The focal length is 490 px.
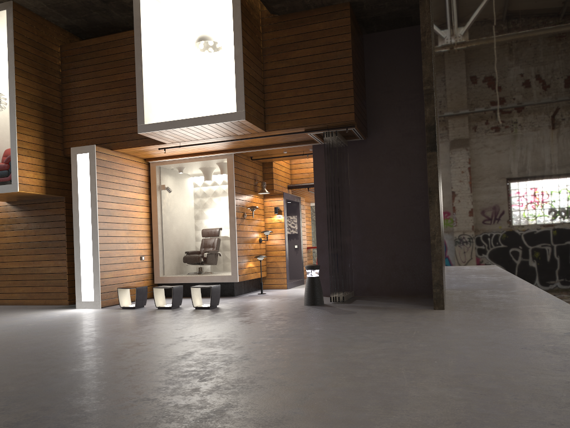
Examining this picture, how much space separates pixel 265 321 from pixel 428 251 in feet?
12.9

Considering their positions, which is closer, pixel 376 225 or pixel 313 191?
pixel 376 225

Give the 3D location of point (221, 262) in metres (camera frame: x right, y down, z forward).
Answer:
(-1.58, 0.60, 12.24)

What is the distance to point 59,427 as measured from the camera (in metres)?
2.94

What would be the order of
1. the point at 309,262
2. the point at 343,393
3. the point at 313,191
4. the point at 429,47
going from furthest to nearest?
1. the point at 309,262
2. the point at 313,191
3. the point at 429,47
4. the point at 343,393

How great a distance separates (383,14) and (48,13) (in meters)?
6.42

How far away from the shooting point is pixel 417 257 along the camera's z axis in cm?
928

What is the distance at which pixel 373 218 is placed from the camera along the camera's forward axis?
31.3 feet

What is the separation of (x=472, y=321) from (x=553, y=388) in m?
2.84

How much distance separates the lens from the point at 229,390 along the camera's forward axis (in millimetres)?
3544

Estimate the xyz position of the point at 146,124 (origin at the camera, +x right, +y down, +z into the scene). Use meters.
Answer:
(-2.36, -1.95, 8.42)

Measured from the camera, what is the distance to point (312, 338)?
5.41 m

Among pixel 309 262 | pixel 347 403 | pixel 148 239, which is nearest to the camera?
pixel 347 403

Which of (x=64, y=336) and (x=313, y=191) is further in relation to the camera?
(x=313, y=191)

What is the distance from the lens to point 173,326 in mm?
6703

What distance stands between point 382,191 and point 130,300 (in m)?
5.23

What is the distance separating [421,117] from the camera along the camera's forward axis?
9.25m

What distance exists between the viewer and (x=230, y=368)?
4.22 m

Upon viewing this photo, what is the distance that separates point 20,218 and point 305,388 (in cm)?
915

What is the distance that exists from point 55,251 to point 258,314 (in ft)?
17.0

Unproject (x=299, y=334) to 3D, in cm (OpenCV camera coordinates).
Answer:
(17, 110, 572)

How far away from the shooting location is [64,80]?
10.1 meters

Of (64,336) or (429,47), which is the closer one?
(64,336)
